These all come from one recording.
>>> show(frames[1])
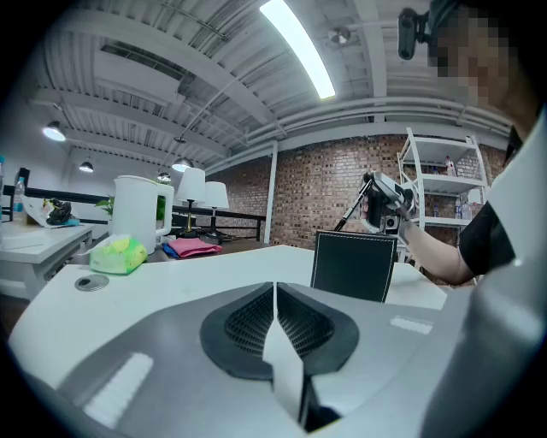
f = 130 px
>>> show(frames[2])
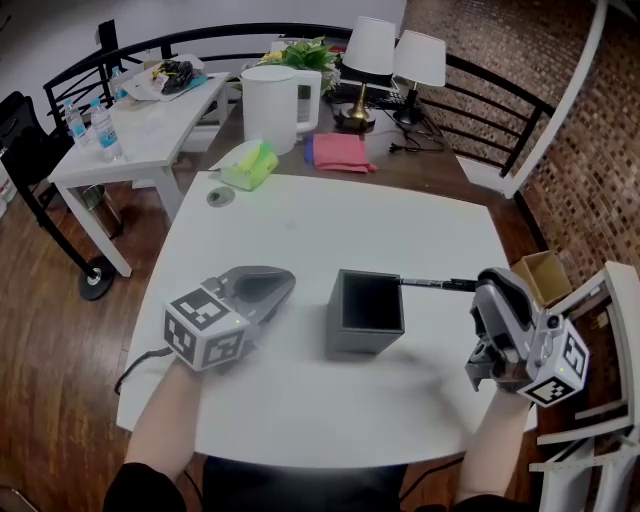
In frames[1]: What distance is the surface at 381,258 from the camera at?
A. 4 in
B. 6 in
B

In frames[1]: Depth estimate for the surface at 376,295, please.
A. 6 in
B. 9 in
A

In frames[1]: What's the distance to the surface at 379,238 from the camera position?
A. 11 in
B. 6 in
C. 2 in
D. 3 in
B

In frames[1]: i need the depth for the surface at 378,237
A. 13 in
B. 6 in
B

